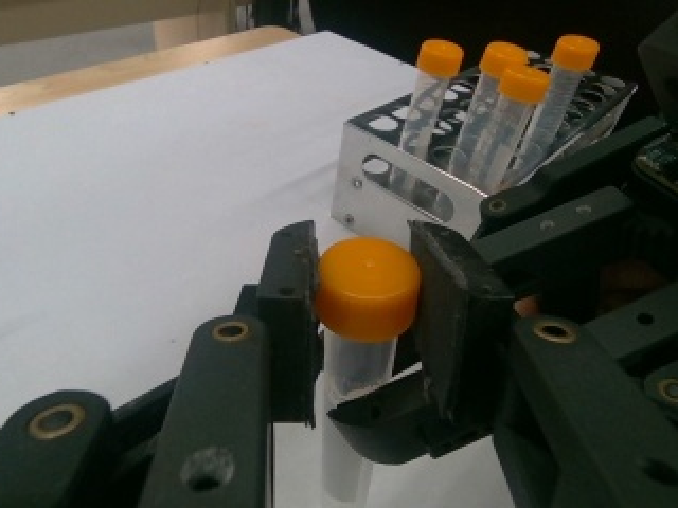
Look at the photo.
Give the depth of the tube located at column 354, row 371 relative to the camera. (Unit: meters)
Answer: 0.101 m
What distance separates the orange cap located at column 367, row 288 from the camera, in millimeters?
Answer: 91 mm
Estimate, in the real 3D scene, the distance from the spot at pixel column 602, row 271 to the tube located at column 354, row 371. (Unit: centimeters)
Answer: 8.7 cm
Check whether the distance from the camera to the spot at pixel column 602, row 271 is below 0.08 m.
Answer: No
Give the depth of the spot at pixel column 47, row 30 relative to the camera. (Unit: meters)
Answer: 1.329 m
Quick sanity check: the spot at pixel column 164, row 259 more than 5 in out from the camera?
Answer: Yes
